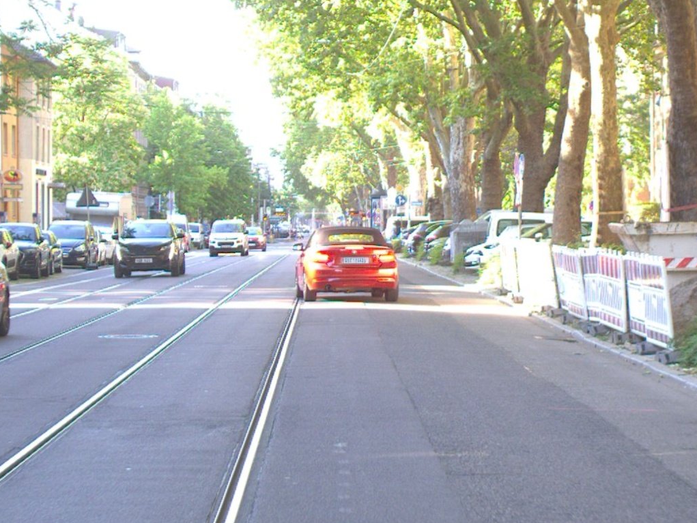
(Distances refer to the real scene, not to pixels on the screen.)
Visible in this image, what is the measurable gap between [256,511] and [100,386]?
9.23 metres

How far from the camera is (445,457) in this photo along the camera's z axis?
15.2 meters

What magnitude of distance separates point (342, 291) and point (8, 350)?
1654cm

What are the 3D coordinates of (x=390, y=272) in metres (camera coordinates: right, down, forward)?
(0.77, 0.21, 43.12)

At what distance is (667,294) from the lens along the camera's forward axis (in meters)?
26.9

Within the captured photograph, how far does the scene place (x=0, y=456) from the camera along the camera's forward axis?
49.6 feet

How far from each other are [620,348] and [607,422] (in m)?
11.3

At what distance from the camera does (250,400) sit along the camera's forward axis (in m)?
19.9

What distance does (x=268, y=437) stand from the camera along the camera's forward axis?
16.7m

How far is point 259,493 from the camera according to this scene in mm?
13249

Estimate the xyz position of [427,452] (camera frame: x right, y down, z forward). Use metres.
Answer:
(0.52, 1.25, 15.42)

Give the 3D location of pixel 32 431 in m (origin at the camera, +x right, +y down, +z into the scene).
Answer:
(-2.27, 1.22, 16.83)

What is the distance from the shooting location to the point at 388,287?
43370 millimetres

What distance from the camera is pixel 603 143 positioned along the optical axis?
57.2 metres

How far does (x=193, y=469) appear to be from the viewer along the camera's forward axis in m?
14.4

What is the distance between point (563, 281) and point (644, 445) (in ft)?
75.7
